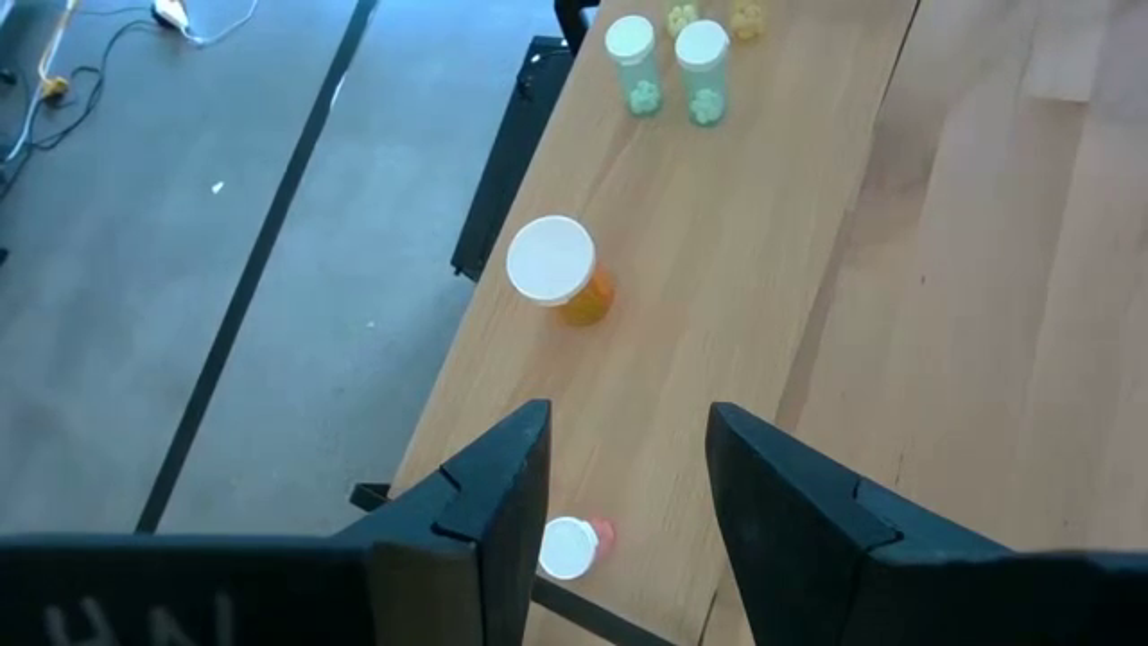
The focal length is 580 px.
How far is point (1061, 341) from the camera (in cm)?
40.8
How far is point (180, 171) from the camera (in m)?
1.744
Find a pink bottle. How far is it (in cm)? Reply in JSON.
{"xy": [571, 546], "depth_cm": 26.2}
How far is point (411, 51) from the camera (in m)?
1.647
